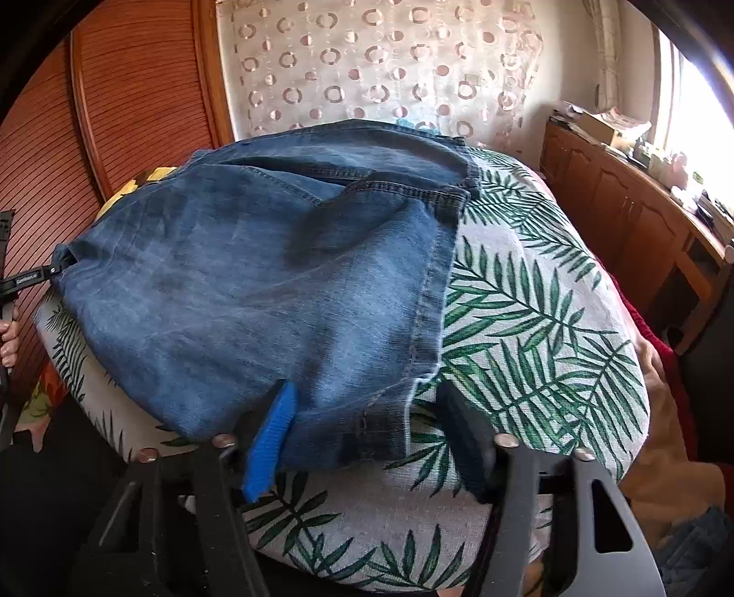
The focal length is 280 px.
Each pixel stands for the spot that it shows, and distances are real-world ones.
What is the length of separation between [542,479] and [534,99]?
217.4 centimetres

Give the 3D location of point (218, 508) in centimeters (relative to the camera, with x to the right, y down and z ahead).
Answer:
(-3.3, 4.4, 4.9)

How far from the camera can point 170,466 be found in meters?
0.063

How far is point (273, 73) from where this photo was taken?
143.2 centimetres

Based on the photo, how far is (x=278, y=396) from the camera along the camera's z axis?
96 mm

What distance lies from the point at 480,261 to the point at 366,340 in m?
0.104

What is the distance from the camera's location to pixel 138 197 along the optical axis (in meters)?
0.252

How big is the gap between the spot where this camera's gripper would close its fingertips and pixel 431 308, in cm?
5.4

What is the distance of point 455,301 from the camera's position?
16.2 centimetres

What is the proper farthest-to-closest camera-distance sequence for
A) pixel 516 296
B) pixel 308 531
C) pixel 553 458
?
pixel 516 296
pixel 308 531
pixel 553 458

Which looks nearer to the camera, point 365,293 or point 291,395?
point 291,395

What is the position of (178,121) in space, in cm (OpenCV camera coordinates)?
(-76.6, -79.9, 81.4)

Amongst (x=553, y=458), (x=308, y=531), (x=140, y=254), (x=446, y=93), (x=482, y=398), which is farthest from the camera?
(x=446, y=93)

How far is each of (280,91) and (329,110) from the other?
1.331ft

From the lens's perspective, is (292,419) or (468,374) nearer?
(292,419)

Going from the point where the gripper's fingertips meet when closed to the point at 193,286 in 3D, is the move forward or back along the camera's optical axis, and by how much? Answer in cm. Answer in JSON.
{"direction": "forward", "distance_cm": 4.6}

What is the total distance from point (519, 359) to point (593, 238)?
1.486m

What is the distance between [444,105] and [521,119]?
0.535 m

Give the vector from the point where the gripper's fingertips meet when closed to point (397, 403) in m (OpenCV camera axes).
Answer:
(0.011, -0.006, -0.033)

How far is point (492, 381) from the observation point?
12.7cm

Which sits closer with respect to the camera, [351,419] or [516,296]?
[351,419]

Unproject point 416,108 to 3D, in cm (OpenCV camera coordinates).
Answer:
(35.6, -137.3, 154.6)

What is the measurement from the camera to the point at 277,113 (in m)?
1.678

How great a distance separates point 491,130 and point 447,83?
1.420 feet

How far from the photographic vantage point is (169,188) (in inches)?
9.69

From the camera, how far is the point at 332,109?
162.4cm

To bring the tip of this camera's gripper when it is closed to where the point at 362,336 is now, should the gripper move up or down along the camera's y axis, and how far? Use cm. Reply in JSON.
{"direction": "up", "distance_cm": 2.7}
